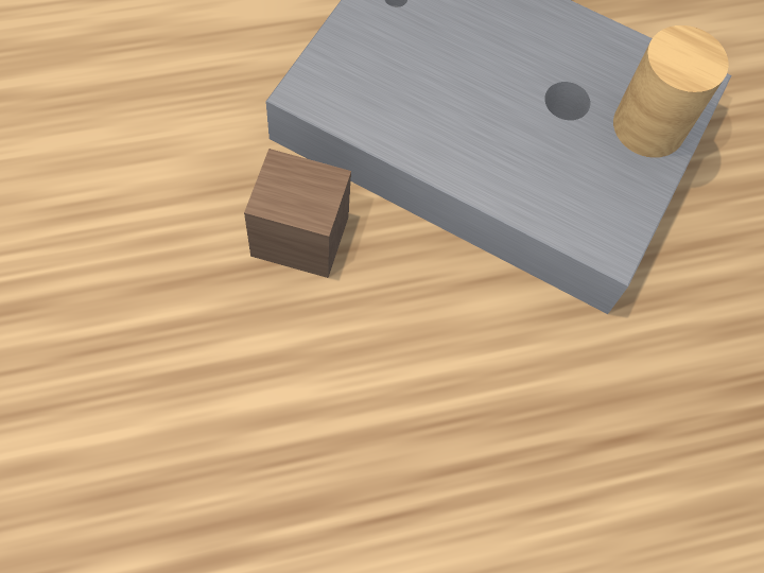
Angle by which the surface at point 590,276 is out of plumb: 0 degrees
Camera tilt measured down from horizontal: 66 degrees
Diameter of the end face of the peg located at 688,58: 1 inch
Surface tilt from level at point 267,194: 0 degrees
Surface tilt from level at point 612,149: 0 degrees
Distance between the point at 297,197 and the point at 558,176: 4 inches
